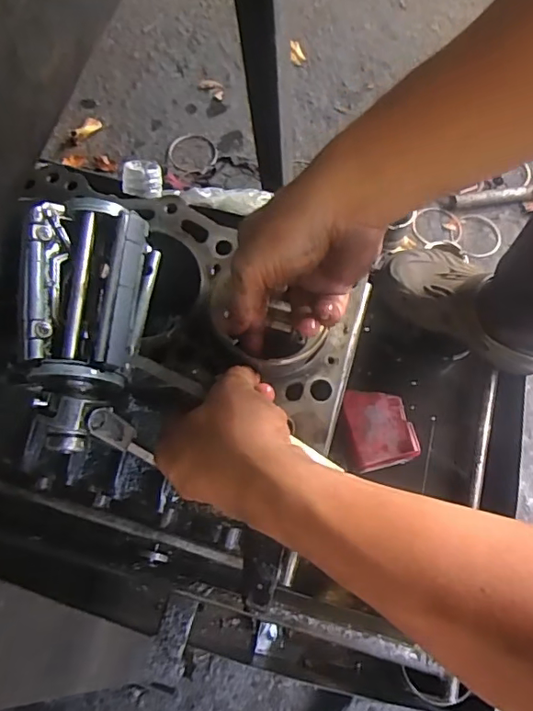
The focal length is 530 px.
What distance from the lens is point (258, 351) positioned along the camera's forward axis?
39.3 cm

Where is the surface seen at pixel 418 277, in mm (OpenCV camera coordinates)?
(222, -113, 774)

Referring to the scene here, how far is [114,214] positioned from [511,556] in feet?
1.012

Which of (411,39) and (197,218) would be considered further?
(411,39)

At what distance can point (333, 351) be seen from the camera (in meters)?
0.405

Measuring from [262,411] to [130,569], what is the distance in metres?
0.481

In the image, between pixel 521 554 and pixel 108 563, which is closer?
pixel 521 554

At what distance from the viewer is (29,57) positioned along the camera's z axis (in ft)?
0.517

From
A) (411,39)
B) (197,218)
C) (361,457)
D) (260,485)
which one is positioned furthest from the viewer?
(411,39)

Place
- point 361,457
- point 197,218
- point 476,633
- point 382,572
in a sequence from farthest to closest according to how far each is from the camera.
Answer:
1. point 361,457
2. point 197,218
3. point 382,572
4. point 476,633

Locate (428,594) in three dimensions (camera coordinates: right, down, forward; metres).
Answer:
(0.063, 0.093, 0.206)

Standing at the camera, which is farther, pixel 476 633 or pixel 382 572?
pixel 382 572

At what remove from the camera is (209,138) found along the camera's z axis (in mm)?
1112

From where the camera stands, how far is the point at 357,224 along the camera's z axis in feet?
1.007

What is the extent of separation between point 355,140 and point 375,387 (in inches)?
27.30

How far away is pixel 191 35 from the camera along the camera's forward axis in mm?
1201

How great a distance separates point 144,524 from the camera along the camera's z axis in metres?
0.669

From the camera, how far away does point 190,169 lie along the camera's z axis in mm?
1072

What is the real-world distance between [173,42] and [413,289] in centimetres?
84.5

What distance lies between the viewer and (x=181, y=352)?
1.313 feet

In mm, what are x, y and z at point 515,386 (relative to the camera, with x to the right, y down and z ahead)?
(422, 52, 899)

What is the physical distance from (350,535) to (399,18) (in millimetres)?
1334

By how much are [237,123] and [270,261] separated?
0.938 metres
